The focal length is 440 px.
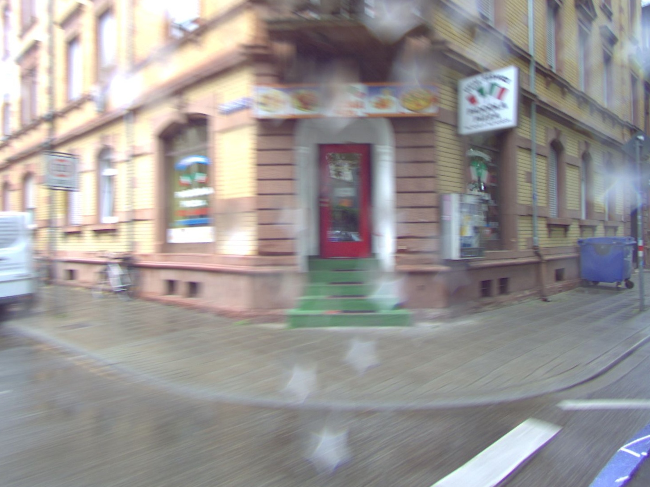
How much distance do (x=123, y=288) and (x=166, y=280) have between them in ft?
4.71

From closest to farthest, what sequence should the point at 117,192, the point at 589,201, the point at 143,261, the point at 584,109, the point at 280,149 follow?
1. the point at 280,149
2. the point at 143,261
3. the point at 117,192
4. the point at 584,109
5. the point at 589,201

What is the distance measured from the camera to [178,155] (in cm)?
935

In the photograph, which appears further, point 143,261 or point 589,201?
point 589,201

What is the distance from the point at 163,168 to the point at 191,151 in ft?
2.98

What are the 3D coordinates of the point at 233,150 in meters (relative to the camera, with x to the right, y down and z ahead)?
(-1.57, -1.53, 7.39)

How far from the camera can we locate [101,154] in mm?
10968

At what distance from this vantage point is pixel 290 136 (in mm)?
7014

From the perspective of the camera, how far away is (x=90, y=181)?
11124 millimetres

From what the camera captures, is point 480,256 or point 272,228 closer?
point 272,228

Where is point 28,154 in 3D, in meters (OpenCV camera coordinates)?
(-9.92, -2.87, 13.84)

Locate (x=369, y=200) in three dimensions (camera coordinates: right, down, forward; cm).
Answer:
(79, -74, 816)

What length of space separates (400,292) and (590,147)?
9.41m

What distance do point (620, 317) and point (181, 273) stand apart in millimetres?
7688

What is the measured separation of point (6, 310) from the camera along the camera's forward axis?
26.1 ft

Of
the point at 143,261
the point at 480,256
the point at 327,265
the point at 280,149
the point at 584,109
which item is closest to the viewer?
the point at 280,149

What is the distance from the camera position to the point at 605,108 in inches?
577

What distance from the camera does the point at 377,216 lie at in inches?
315

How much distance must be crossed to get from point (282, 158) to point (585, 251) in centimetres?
929

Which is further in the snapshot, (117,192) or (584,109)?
(584,109)

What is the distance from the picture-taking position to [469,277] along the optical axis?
313 inches

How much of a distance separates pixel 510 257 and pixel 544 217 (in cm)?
240

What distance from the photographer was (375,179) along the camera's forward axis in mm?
8095
